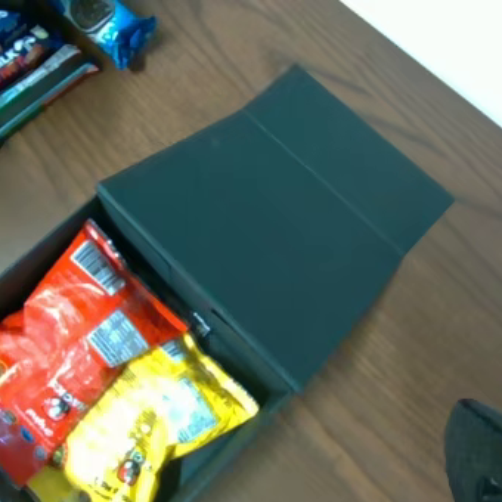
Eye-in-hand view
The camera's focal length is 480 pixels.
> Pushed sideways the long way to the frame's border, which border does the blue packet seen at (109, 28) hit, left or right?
right
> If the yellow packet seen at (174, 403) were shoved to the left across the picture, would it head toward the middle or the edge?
the edge
